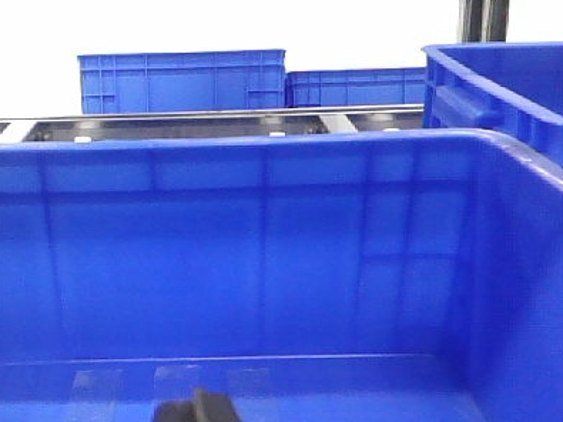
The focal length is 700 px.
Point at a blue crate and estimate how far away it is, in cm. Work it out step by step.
Pixel: (200, 81)
Edges: (82, 85), (284, 78)
Size in the image = √((284 - 82)² + (85 - 78)²) = 202 px
Real size ≈ 37.8 cm
Distance from the camera = focal length · real size / size in the image = 700 · 37.8 / 202 = 131.0 cm
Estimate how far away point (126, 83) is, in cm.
130.7
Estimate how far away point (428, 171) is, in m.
0.424
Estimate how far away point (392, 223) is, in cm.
43.7
